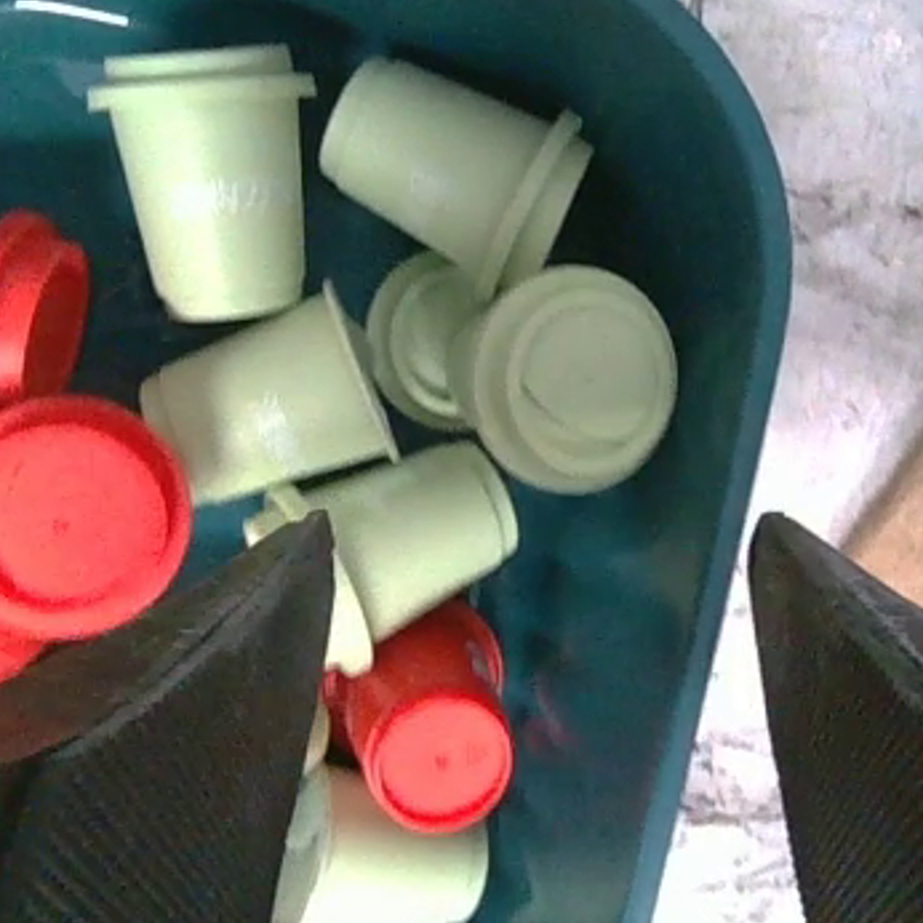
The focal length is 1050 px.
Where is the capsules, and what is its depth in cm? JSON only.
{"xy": [260, 390], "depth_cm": 17.6}
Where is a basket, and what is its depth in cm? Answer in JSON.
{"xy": [726, 230], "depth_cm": 16.9}
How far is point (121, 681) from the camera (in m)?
0.087
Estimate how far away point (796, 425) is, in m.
0.243
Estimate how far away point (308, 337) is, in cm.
17.7
